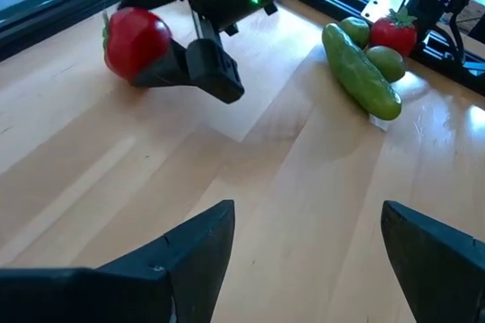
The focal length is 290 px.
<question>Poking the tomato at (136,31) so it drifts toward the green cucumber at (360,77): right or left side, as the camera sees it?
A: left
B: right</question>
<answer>A</answer>
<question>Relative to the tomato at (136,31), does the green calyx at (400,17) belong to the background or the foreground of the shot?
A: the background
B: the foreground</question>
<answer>A</answer>
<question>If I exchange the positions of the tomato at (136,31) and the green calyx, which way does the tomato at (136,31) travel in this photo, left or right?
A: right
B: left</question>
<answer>A</answer>
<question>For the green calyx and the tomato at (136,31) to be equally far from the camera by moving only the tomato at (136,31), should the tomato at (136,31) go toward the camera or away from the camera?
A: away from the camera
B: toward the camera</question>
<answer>A</answer>
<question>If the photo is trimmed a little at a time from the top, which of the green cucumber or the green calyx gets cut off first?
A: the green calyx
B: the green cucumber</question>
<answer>A</answer>
